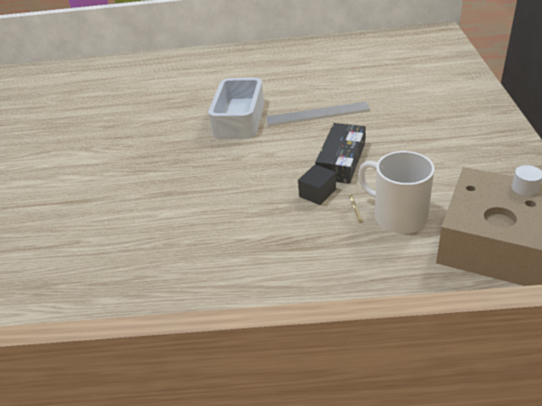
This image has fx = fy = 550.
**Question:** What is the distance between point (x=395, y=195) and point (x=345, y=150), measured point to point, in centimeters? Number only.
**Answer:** 18.0

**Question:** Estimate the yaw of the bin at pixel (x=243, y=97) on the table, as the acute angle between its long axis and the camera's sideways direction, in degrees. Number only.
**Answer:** 83

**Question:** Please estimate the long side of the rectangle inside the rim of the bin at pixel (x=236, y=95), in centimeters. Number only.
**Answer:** 13.1

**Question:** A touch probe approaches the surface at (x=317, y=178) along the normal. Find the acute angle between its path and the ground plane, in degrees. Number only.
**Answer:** 90

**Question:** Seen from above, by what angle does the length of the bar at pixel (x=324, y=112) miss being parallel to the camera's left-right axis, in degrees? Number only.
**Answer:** 8

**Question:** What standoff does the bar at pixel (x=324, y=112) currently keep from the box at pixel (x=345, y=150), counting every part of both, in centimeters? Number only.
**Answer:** 8.0

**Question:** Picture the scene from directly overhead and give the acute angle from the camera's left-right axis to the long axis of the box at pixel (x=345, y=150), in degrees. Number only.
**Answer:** 71

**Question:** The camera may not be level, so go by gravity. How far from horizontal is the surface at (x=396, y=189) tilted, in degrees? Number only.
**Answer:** 90

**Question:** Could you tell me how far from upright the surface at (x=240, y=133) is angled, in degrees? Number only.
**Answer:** 0

